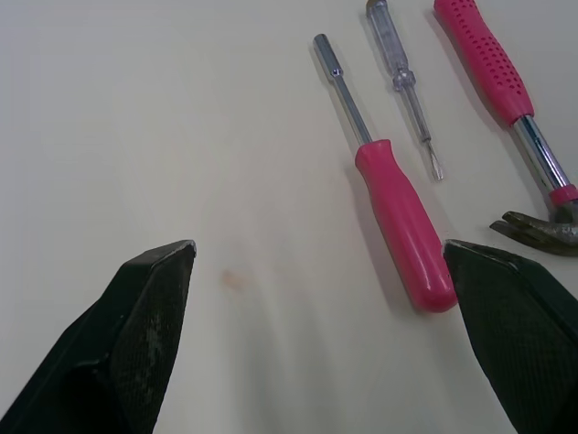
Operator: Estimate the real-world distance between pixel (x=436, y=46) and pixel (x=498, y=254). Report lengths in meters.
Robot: 0.181 m
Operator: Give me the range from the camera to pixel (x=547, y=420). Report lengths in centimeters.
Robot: 6.2 cm
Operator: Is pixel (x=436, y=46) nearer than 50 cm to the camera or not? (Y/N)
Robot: Y
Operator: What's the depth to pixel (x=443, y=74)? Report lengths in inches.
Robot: 8.1 in
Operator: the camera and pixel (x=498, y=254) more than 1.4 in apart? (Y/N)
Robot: Y
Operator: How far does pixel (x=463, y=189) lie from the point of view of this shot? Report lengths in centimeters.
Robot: 17.4 cm
